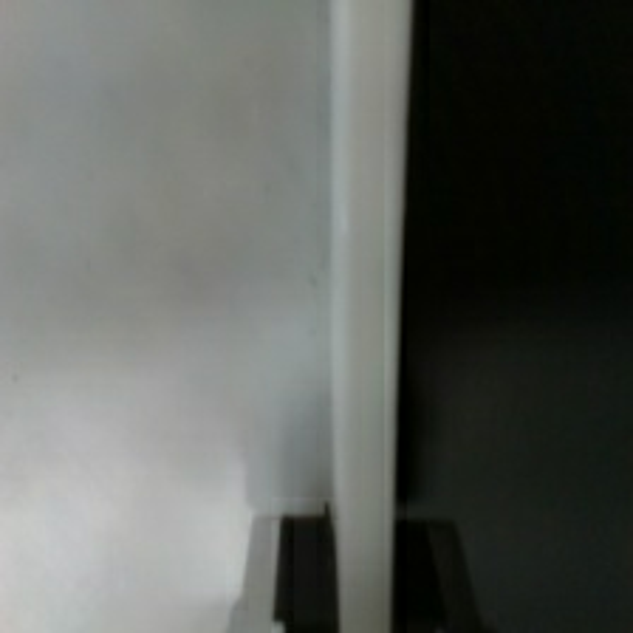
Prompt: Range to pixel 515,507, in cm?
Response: 10.2 cm

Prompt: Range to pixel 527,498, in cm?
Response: 10.2 cm

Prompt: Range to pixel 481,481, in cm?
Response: 10.0 cm

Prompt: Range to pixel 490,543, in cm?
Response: 10.4 cm

